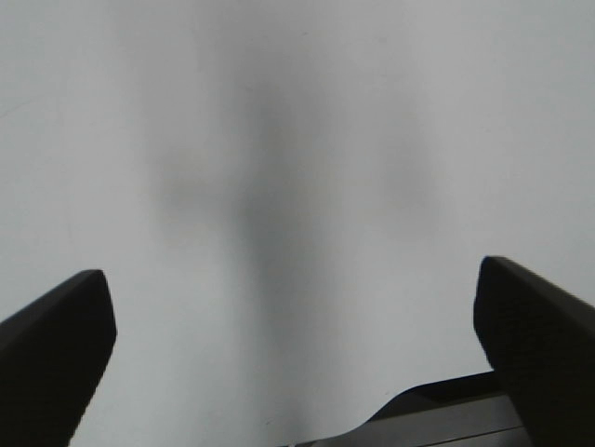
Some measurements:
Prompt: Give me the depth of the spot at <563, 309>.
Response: 0.090 m.

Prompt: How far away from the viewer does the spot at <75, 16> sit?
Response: 0.249 m.

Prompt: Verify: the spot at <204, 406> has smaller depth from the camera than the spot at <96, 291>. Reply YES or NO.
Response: NO.

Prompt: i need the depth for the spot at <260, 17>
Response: 0.260 m.

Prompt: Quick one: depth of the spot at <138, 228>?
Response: 0.263 m.

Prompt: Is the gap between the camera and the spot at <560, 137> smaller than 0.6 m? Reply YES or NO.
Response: YES.

